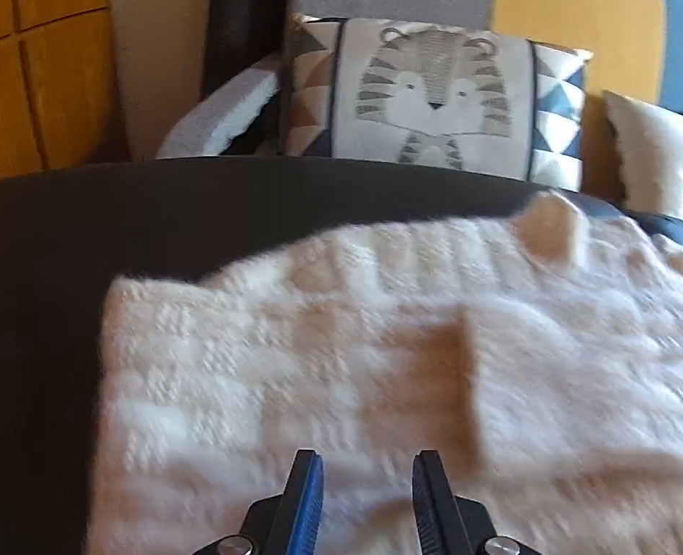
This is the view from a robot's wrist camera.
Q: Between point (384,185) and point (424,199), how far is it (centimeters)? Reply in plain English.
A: The distance of point (424,199) from point (384,185) is about 3.4 cm.
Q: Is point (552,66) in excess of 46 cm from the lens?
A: Yes.
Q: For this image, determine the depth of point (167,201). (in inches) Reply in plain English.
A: Point (167,201) lies at roughly 12.5 in from the camera.
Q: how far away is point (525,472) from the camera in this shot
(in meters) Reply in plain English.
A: The z-distance from the camera to point (525,472) is 0.121 m.
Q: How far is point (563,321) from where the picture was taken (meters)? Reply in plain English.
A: In this image, the depth of point (563,321) is roughly 0.168 m.
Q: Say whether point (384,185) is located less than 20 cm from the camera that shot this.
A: No.
